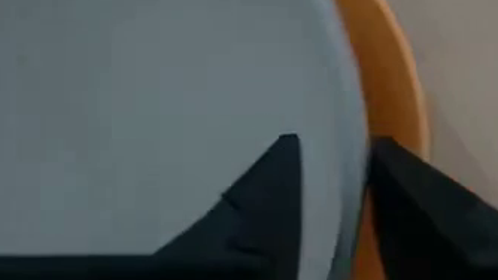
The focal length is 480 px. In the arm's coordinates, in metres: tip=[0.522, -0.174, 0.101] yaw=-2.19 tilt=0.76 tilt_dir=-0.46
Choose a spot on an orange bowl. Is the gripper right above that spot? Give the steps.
Orange bowl: at (392, 103)
Spot straight below the gripper: (342, 208)
Error right in the image ≈ 0.019 m
Error up in the image ≈ 0.022 m
Image right, in the arm's axes = (cos(yaw), sin(yaw)) = (cos(-2.19), sin(-2.19)) = (-0.580, -0.814)
Image up, in the arm's axes = (-sin(yaw), cos(yaw)) = (0.814, -0.580)
Move = error right × image right + error up × image up = 0.019 × (-0.580, -0.814) + 0.022 × (0.814, -0.580) = (0.007, -0.028) m
Goal = tip + move = (0.522, -0.174) + (0.007, -0.028) = (0.529, -0.202) m
Length of the move = √(0.007² + (-0.028)²) = 0.029 m
Lined up (within 0.02 m)? 0.029 ≥ 0.02, so no
